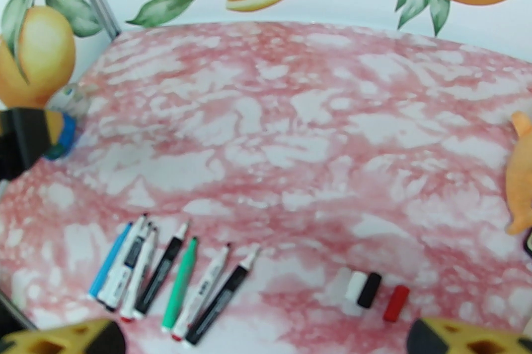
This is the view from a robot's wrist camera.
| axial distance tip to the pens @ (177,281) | 8.2 inches |
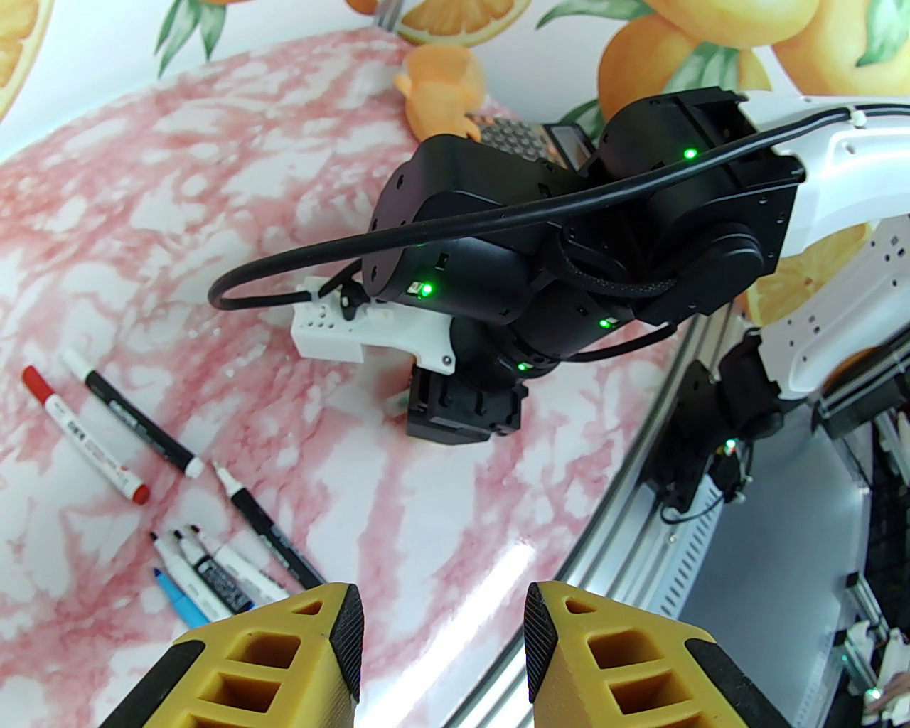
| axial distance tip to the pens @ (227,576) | 4.3 inches |
